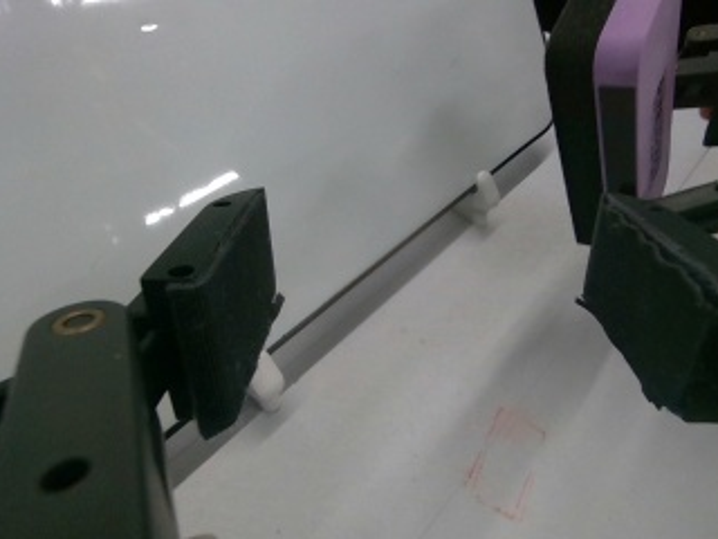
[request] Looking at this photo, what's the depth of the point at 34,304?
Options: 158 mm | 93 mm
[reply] 158 mm
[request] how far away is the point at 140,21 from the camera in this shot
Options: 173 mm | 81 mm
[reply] 173 mm
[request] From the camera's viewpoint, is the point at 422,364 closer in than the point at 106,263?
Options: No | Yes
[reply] No
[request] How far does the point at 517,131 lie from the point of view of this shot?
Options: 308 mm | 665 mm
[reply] 308 mm
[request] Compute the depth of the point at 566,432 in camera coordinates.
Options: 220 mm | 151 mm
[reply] 220 mm
